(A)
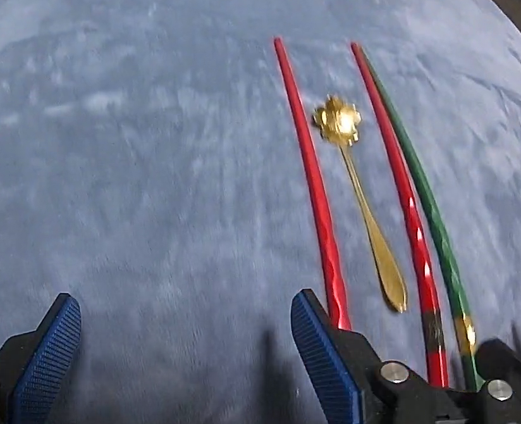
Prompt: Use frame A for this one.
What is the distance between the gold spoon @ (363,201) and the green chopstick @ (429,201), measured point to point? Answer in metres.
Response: Straight line: 0.044 meters.

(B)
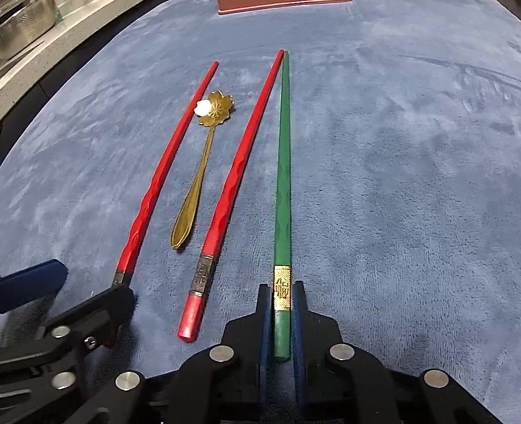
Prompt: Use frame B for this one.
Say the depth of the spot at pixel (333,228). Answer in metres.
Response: The camera is 0.139 meters from the spot at pixel (333,228).

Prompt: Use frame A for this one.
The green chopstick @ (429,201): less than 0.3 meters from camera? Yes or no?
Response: Yes.

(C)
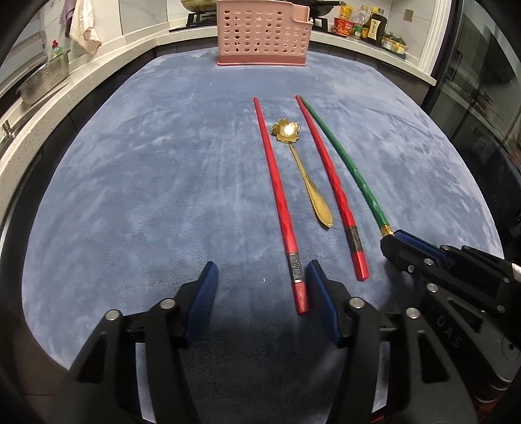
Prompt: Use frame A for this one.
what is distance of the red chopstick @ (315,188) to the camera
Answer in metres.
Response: Around 0.189 meters.

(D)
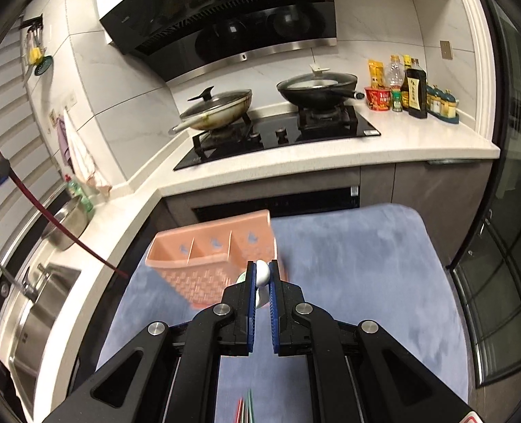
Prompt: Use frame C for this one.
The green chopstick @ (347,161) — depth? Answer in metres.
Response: About 0.179 meters.

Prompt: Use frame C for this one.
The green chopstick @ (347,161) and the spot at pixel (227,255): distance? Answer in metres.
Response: Around 0.141 meters, point to point.

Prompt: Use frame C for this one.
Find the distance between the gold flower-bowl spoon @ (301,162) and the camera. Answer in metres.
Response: It's 0.175 meters away.

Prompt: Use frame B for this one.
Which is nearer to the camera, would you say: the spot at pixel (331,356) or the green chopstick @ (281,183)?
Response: The spot at pixel (331,356) is closer to the camera.

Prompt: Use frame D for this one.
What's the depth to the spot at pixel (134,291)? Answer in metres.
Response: Maybe 0.419 meters.

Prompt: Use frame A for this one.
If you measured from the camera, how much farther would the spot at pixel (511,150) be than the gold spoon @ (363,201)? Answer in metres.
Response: About 0.063 meters.

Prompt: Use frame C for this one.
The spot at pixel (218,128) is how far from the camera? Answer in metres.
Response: Estimated at 0.196 meters.

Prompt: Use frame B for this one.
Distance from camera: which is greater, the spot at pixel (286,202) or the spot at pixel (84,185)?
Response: Looks like the spot at pixel (84,185).

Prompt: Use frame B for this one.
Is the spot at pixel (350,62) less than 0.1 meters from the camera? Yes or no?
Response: No.

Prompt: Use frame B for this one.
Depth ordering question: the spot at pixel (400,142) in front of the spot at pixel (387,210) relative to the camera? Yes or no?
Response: No.

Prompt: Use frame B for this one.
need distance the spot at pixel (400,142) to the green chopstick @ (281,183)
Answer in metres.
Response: That's roughly 0.075 meters.

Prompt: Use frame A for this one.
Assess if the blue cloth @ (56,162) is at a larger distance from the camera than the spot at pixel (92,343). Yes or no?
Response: Yes.

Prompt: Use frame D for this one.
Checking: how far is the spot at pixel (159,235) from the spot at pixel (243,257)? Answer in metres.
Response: It comes to 0.141 meters.

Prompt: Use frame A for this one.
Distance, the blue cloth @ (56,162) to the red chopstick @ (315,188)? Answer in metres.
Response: The distance is about 0.127 meters.

